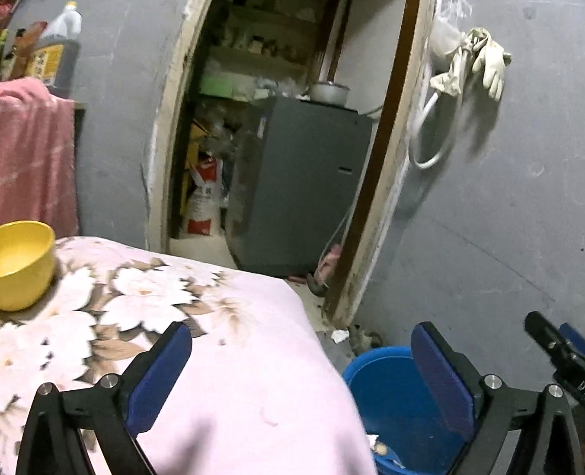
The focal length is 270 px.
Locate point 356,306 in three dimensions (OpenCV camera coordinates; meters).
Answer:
(0.258, 0.278, 1.027)

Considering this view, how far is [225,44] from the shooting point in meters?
1.464

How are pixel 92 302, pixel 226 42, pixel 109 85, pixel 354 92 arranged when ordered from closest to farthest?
pixel 92 302, pixel 109 85, pixel 354 92, pixel 226 42

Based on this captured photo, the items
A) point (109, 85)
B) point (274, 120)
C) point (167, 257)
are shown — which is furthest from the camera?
point (274, 120)

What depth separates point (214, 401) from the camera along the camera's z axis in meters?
0.177

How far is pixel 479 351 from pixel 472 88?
0.818 m

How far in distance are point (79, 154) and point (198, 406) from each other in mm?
670

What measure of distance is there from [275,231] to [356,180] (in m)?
0.456

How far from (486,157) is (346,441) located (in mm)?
790

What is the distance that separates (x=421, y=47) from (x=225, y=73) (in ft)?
4.608

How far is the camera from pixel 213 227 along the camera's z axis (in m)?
1.619

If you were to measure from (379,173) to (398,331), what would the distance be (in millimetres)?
582

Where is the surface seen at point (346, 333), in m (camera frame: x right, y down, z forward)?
(0.218, 0.392, 1.018)

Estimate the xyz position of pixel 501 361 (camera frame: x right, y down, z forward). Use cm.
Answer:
(56.1, 32.5, 48.7)

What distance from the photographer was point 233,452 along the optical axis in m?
0.139

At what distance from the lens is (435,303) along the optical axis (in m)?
0.755

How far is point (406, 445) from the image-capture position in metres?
0.413

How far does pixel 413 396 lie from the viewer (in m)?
0.417

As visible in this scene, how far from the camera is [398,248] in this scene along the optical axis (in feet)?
3.092

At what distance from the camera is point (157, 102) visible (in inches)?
20.88

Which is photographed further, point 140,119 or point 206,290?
point 140,119

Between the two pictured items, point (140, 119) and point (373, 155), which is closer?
point (140, 119)

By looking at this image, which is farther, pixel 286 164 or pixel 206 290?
pixel 286 164
